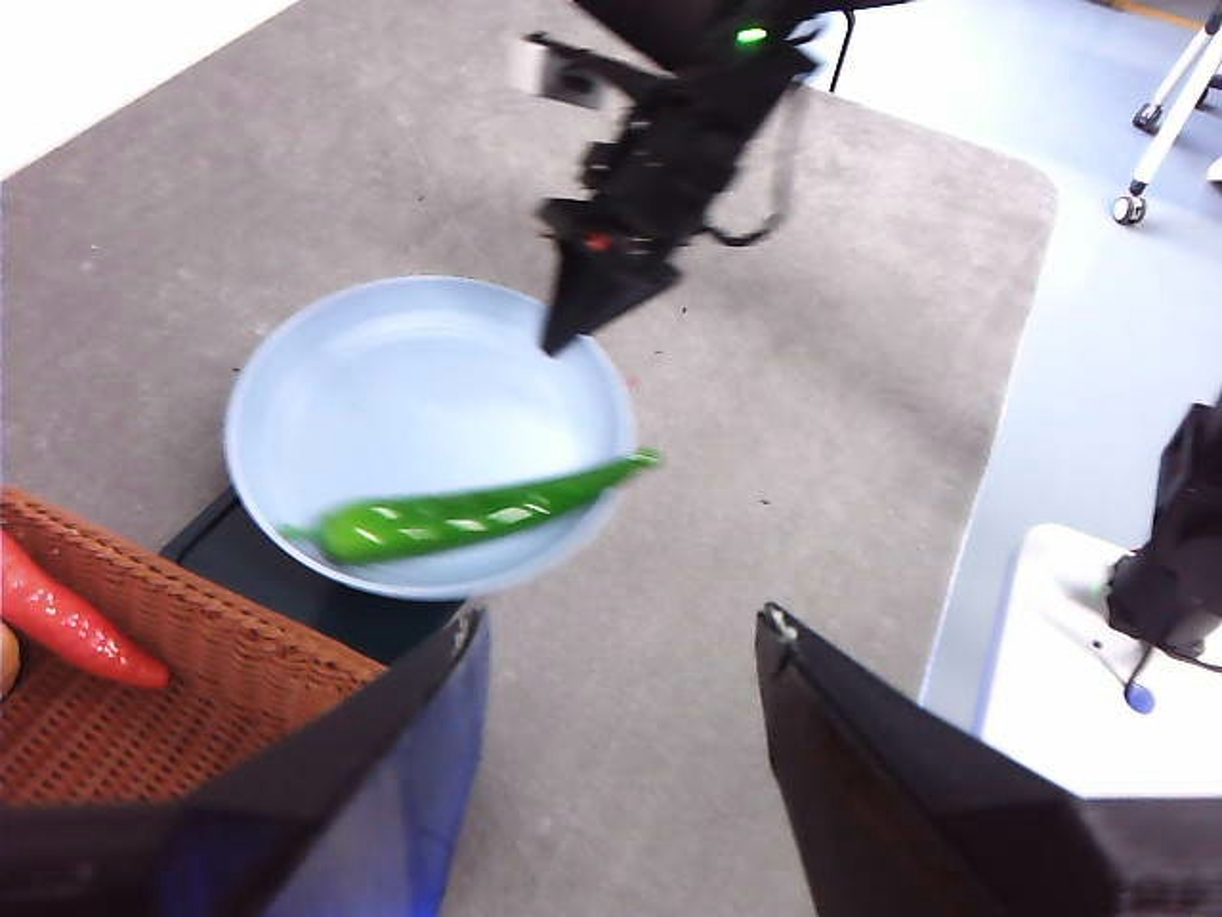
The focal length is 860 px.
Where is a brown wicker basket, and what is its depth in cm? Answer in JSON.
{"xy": [83, 736], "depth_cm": 43.1}
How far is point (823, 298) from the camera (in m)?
0.705
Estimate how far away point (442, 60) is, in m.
0.858
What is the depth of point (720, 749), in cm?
47.2
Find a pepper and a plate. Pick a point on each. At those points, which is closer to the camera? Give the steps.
Pepper: pixel (44, 610), depth ≈ 42.8 cm
Plate: pixel (401, 386), depth ≈ 48.0 cm
Comparison: 42.8 < 48.0
Answer: pepper
